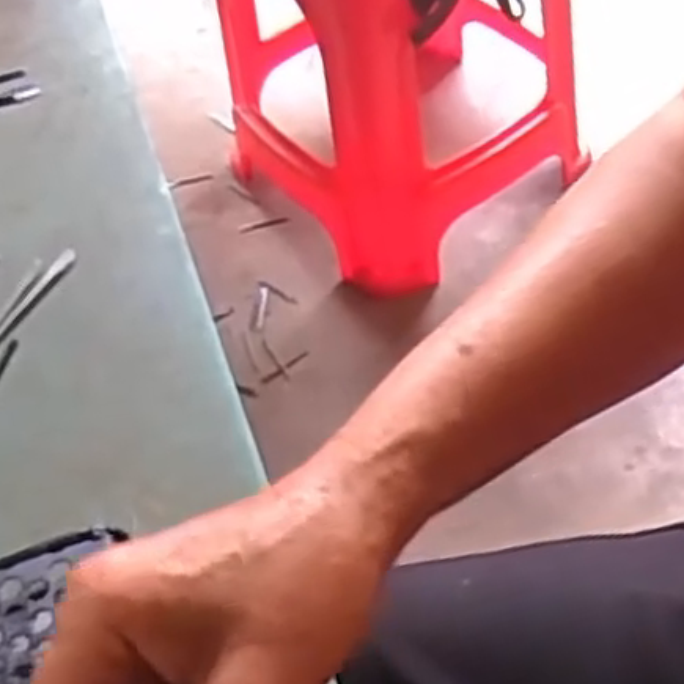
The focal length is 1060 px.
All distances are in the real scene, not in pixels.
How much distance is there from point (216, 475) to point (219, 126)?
1.215 metres

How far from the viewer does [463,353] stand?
329 mm

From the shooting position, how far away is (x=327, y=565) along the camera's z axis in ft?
0.927

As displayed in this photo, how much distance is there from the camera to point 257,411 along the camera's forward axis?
49.05 inches

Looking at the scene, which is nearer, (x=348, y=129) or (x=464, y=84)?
(x=348, y=129)

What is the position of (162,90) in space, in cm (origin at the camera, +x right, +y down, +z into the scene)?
(-28.4, -40.1, 169.5)

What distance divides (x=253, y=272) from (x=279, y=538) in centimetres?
113.2

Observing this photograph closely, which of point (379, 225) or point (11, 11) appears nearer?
point (11, 11)

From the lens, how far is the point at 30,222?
61.0 cm

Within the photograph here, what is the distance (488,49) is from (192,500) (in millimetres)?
1241

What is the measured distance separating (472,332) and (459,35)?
133.4 cm

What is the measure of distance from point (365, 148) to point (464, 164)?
13.3cm

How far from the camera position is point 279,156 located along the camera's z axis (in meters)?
1.365

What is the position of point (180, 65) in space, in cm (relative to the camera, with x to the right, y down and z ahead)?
(-25.9, -44.6, 171.0)

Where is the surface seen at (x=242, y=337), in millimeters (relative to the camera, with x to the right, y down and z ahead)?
(-123, -6, 1334)

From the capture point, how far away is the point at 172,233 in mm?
588

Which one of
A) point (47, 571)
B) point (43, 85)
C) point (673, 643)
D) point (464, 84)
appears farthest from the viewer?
point (464, 84)

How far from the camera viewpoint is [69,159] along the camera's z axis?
2.112ft

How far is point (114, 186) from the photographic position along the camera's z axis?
62.3 centimetres

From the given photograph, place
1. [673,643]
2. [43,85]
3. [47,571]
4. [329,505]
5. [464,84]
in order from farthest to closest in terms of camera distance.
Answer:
1. [464,84]
2. [43,85]
3. [673,643]
4. [47,571]
5. [329,505]

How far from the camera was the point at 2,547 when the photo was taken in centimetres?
48.1

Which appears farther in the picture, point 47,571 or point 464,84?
point 464,84

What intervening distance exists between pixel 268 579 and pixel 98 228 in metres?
0.371
